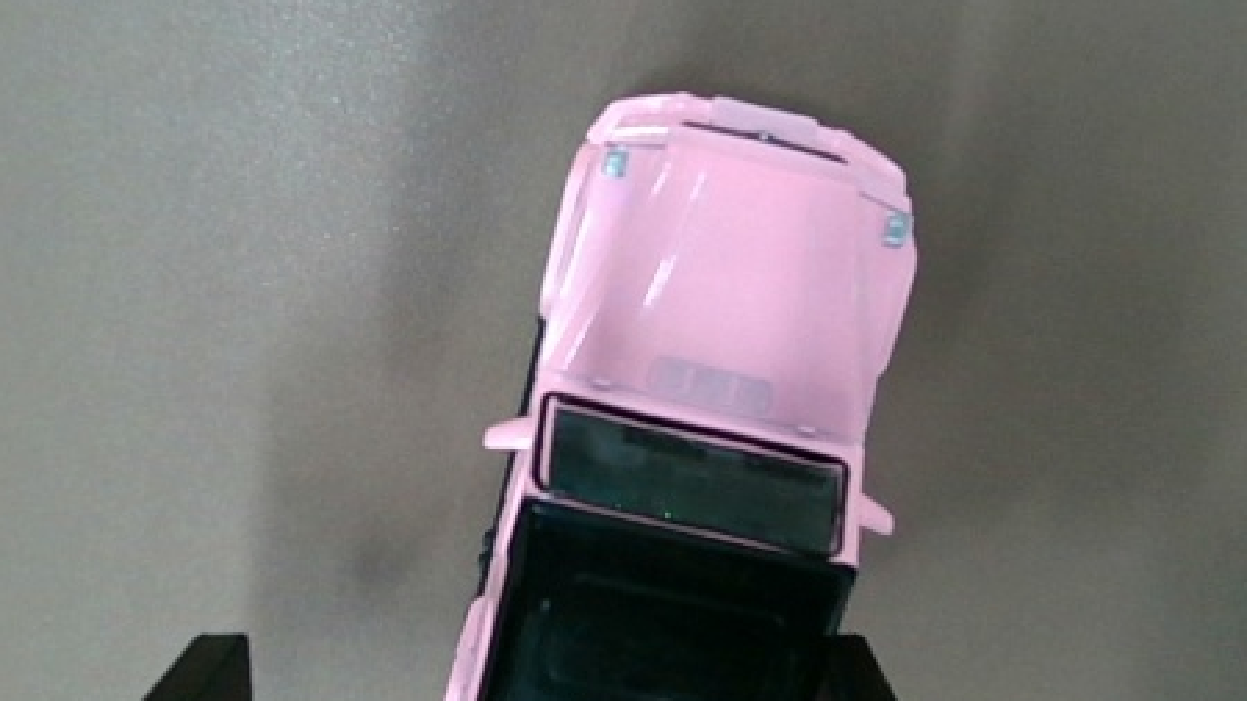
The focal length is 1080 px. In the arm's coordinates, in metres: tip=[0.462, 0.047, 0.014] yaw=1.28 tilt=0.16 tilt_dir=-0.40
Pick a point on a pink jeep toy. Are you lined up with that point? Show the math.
Pink jeep toy: at (671, 527)
Going straight down, the gripper lands at: (528, 667)
Offset right in the picture ~ 0.020 m
Offset up in the picture ~ 0.036 m
Picture right, in the arm's axes = (cos(yaw), sin(yaw)) = (cos(1.28), sin(1.28)) = (0.287, 0.958)
Picture up, in the arm's axes = (-sin(yaw), cos(yaw)) = (-0.958, 0.287)
Move = offset right * picture right + offset up * picture up = 0.020 * (0.287, 0.958) + 0.036 * (-0.958, 0.287) = (-0.029, 0.029) m
Target = tip + move = (0.462, 0.047) + (-0.029, 0.029) = (0.433, 0.076) m
Distance to move = sqrt((-0.029)**2 + 0.029**2) = 0.041 m
Lined up (within 0.02 m)? 0.041 >= 0.02, so no
